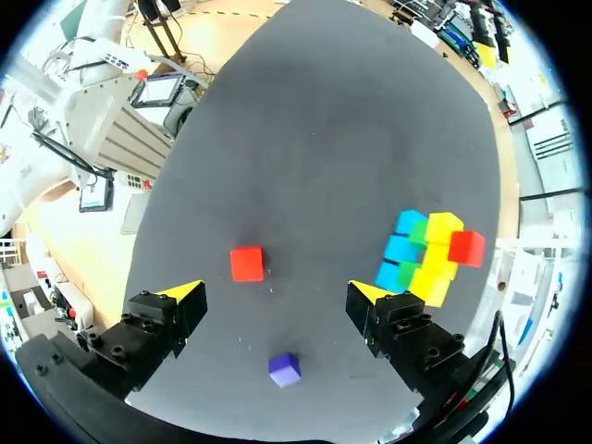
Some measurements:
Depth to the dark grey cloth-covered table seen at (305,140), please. 221 millimeters
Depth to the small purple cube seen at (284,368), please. 177 millimeters
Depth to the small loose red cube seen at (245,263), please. 179 millimeters
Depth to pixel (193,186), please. 210 millimeters
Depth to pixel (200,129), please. 213 millimeters
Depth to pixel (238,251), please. 180 millimeters
